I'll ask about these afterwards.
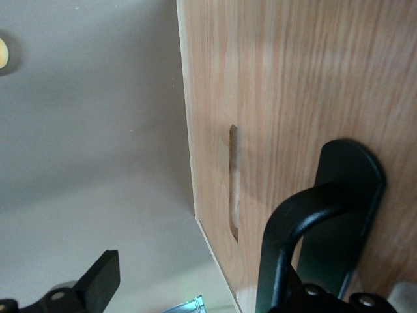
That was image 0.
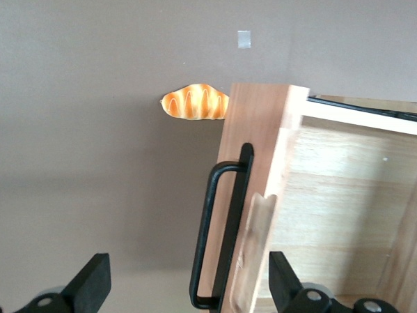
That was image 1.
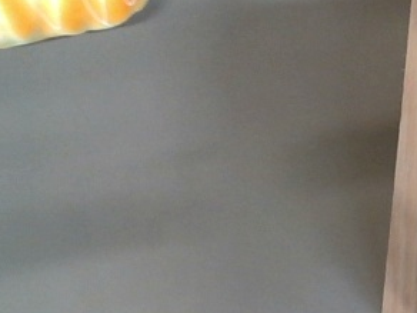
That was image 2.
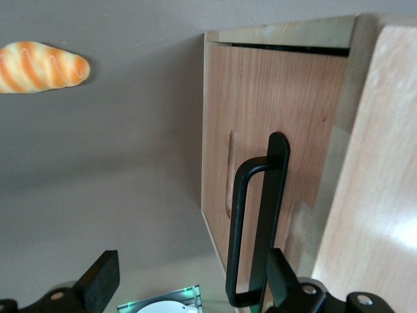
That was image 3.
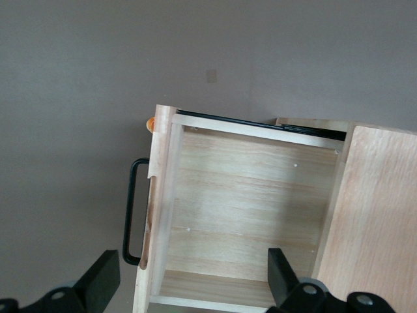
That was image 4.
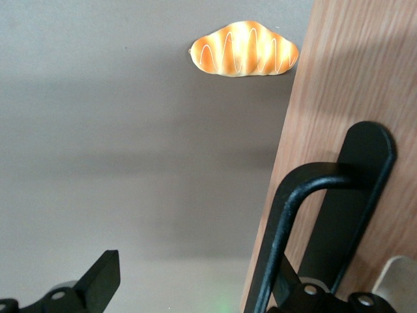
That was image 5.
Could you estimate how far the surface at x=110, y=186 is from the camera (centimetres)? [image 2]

Roughly 36.5 cm

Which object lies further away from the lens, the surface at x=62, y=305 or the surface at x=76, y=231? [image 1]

The surface at x=76, y=231

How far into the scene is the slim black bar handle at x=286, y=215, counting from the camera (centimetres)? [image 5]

Roughly 11.1 cm

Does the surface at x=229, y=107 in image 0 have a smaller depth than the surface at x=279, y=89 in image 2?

Yes

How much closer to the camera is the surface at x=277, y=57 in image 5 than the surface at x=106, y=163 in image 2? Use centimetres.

5.5 cm

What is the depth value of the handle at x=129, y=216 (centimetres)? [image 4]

Roughly 37.3 cm

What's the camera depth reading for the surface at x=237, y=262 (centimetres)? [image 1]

Roughly 25.9 cm

